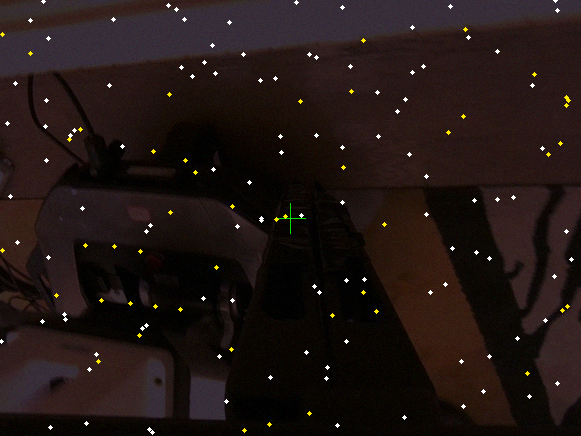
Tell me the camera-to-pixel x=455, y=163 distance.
63.2 centimeters
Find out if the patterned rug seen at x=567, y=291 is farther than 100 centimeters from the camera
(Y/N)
N
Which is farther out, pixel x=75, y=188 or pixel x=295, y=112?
pixel x=295, y=112
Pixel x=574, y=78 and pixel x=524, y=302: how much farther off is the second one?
22.7 centimeters
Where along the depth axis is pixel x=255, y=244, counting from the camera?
48.6 centimeters
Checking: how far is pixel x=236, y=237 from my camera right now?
48.6 centimeters
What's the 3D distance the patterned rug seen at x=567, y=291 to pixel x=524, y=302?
7.1 centimeters
